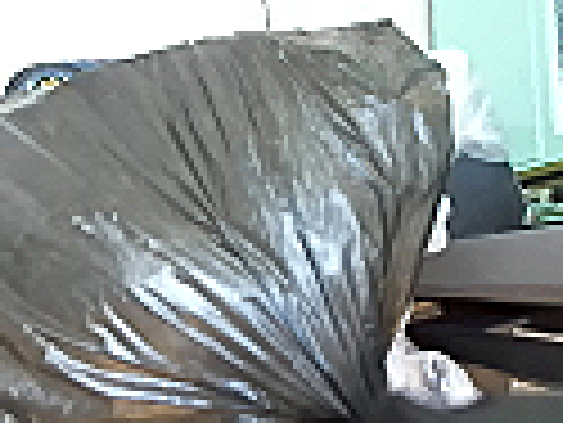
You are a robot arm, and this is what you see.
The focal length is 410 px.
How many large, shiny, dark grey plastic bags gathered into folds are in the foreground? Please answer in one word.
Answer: One
Which is the more distant of pixel (x=213, y=218) and pixel (x=529, y=285)?
Answer: Pixel (x=529, y=285).
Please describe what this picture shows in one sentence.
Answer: The picture shows a large, shiny, dark grey plastic bag filling much of the view, with white plastic material, a dark rounded object and a pale green surface visible to its right.
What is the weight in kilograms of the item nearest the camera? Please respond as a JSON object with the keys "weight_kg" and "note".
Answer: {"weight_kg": null, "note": "The weight cannot be determined from the photograph."}
Give the depth of the trash bag at (x=218, y=204) relative to the camera. I need it in cm.
Answer: 12.8 cm.
Give me the depth of pixel (x=290, y=254). I need it in cm.
Answer: 12.4 cm.
Am I right that pixel (x=240, y=254) is closer to the camera than pixel (x=547, y=78), or not? Reply YES or NO.
Answer: YES.
